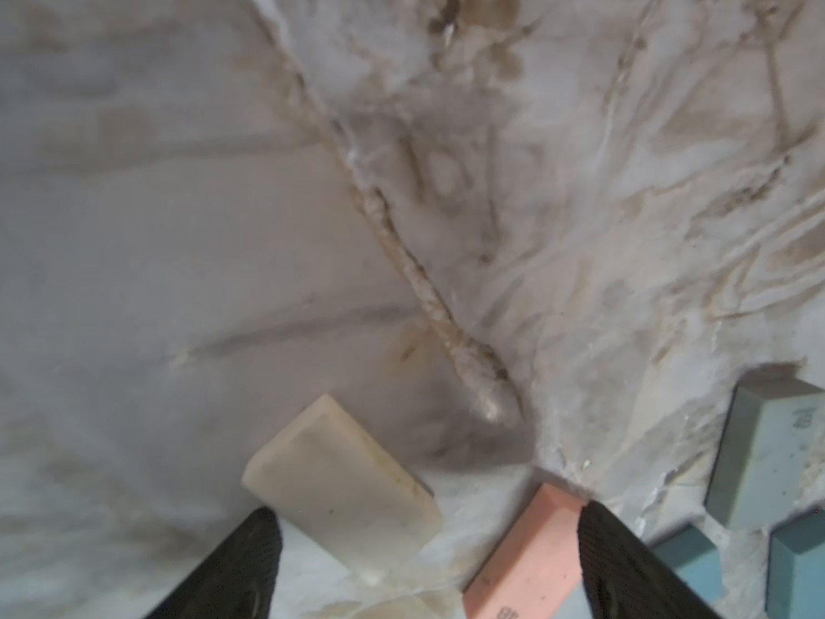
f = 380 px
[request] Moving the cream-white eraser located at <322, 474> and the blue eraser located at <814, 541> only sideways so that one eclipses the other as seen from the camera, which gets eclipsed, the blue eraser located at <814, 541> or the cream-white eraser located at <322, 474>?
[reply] The blue eraser
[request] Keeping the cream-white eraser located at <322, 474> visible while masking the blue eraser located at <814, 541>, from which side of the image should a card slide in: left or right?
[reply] Right
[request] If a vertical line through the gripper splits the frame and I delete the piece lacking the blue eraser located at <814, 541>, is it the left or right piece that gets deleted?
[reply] Left
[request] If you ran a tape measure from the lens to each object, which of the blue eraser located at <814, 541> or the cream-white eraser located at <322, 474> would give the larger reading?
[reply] The blue eraser
